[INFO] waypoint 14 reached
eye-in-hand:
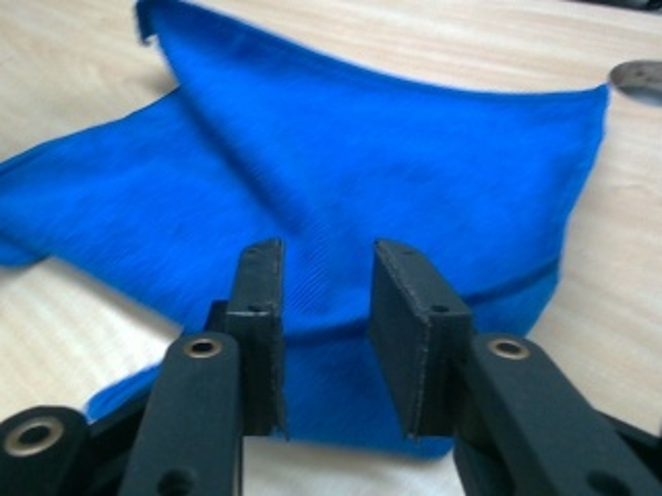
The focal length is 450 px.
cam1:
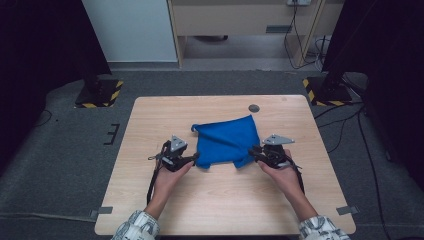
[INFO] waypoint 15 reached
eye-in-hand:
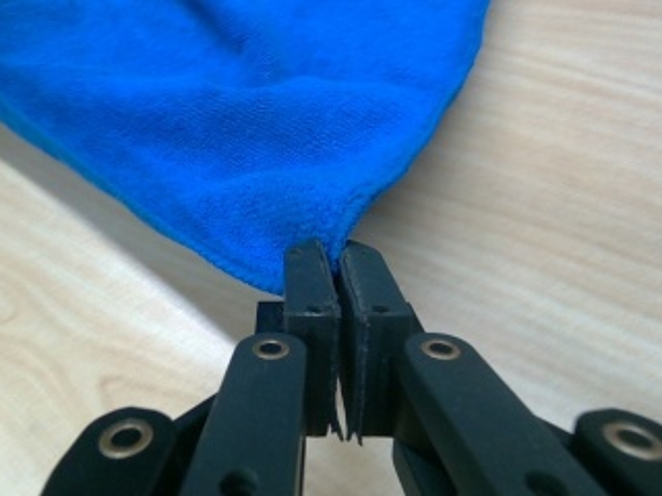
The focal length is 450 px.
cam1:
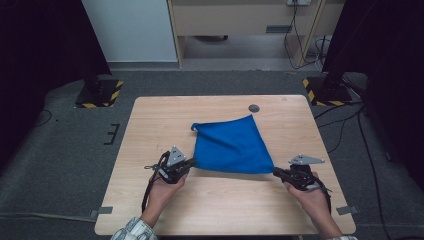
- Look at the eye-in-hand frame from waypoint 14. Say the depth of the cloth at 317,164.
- Around 228 mm
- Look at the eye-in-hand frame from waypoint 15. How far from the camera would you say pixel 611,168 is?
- Around 178 mm
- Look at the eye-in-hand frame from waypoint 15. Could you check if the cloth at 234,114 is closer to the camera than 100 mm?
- Nope
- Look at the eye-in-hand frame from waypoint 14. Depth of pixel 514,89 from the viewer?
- Around 270 mm
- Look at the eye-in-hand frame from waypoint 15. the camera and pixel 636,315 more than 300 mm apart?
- Nope
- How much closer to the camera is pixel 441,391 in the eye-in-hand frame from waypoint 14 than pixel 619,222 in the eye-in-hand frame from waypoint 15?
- 89 mm
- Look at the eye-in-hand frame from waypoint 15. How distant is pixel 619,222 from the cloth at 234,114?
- Around 151 mm
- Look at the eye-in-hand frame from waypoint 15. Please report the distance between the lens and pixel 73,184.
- Around 203 mm
